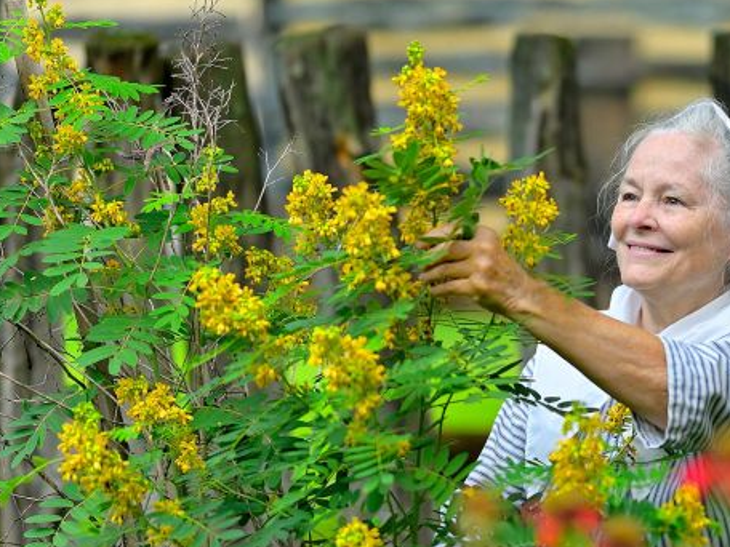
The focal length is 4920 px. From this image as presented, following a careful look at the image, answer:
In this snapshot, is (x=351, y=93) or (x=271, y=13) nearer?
(x=351, y=93)

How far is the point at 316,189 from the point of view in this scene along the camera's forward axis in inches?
248

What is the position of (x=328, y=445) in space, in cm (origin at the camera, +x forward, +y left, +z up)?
(620, 5, -22)

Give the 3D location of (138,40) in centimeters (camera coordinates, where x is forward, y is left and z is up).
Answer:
(1055, 48, 50)

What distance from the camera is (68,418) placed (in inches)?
290

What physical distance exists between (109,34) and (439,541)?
4.16 meters

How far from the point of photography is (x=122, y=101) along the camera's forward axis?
917 centimetres

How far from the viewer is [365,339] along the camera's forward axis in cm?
617

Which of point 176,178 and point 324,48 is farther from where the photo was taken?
point 324,48

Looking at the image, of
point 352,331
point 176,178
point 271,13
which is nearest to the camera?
point 352,331

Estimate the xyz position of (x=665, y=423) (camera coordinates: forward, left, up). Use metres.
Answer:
(7.05, -0.43, -0.21)

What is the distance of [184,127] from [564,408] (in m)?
0.67

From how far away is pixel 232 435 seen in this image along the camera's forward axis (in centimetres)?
650

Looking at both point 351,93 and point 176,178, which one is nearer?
point 176,178

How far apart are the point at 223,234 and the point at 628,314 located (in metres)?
1.52

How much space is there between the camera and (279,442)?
255 inches

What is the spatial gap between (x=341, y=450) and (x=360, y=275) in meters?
0.23

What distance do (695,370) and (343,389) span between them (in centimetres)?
108

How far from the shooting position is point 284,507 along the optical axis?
6.31m

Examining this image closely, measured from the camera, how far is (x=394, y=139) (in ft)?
20.8

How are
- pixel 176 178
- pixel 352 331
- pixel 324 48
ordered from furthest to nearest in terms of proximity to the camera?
pixel 324 48 > pixel 176 178 > pixel 352 331

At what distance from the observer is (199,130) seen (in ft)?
22.6

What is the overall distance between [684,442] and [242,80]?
13.0ft
